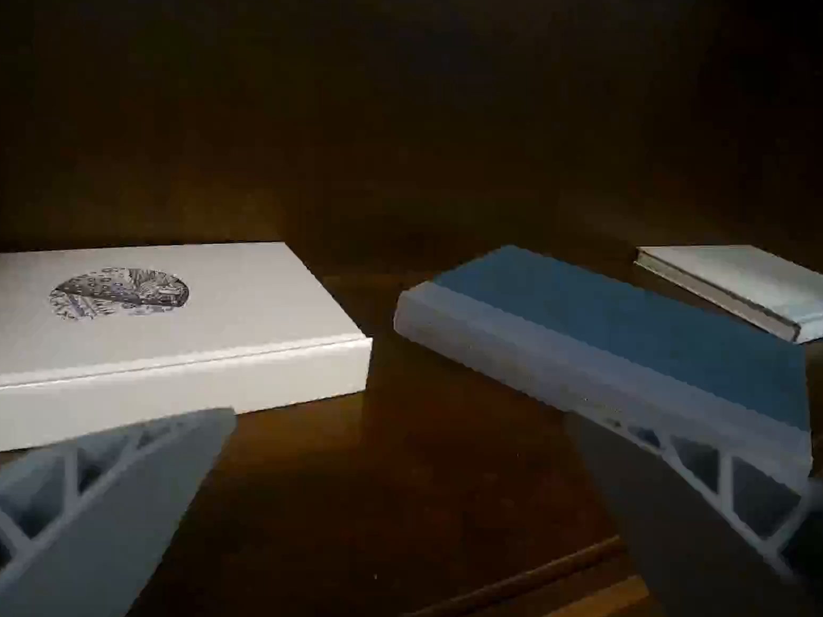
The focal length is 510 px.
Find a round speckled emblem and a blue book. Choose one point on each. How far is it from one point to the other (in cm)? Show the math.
Round speckled emblem: at (114, 290), depth ≈ 28.0 cm
Blue book: at (674, 374), depth ≈ 27.7 cm
Offset across the image ≈ 31.8 cm
Depth offset = 28.0 - 27.7 = 0.3 cm
Straight-line distance = √(offset across the image² + depth offset²) = √(31.8² + 0.3²) = 31.8 cm
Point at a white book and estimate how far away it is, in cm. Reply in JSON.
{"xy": [792, 301], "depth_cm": 46.0}
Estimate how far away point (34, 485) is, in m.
0.070
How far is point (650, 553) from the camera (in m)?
0.079
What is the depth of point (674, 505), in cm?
7.4
